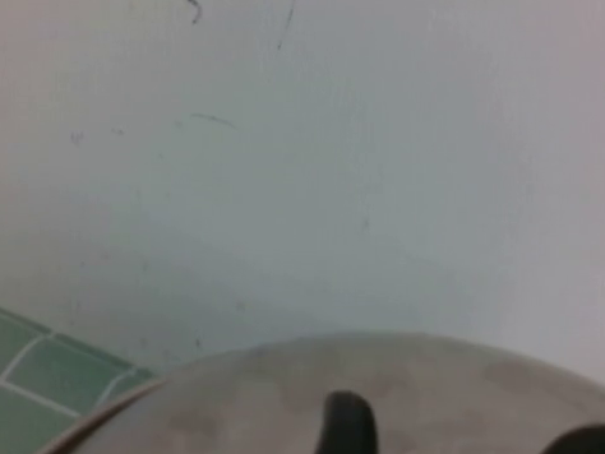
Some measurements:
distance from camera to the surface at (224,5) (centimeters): 30.1
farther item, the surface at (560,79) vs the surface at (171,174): surface at (171,174)
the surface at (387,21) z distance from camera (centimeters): 29.0
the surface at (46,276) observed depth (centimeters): 40.2
